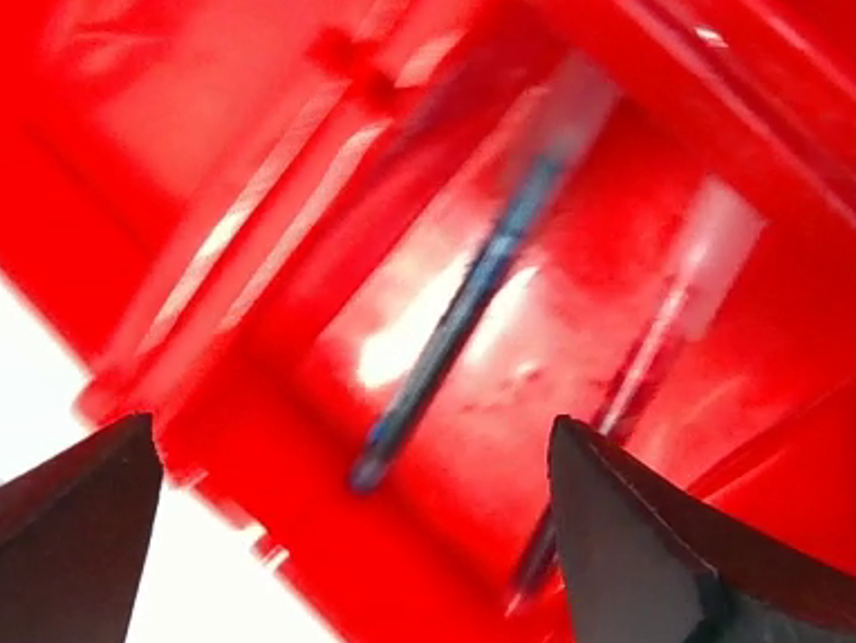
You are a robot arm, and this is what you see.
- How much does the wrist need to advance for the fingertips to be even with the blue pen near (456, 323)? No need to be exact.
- 7 cm
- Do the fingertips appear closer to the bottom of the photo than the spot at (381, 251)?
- Yes
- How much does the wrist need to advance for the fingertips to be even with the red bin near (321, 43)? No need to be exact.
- 5 cm
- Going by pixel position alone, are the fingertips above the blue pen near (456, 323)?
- No
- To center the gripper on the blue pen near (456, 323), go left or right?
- Right
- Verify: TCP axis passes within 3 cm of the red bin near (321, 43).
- No
